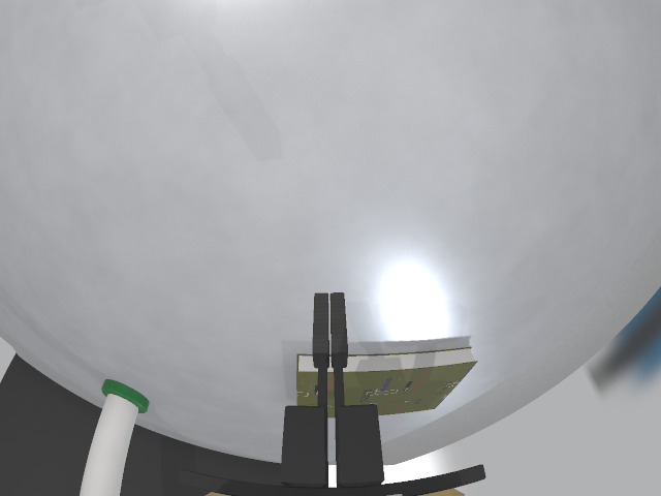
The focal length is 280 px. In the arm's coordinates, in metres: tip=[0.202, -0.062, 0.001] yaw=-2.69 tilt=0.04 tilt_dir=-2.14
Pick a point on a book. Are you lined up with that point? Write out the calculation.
Book: pixel (388, 379)
Where the gripper would land: (326, 244)
Error right in the picture ≈ 0.059 m
Error up in the picture ≈ -0.152 m
Picture right, in the arm's axes = (cos(yaw), sin(yaw)) = (cos(-2.69), sin(-2.69)) = (-0.900, -0.436)
Picture up, in the arm's axes = (-sin(yaw), cos(yaw)) = (0.436, -0.900)
Move = error right × picture right + error up × picture up = 0.059 × (-0.900, -0.436) + (-0.152) × (0.436, -0.900) = (-0.119, 0.111) m
New position = tip + move = (0.202, -0.062) + (-0.119, 0.111) = (0.083, 0.049) m
Distance to move = √((-0.119)² + 0.111²) = 0.163 m
Lined up (within 0.02 m)? 0.163 ≥ 0.02, so no
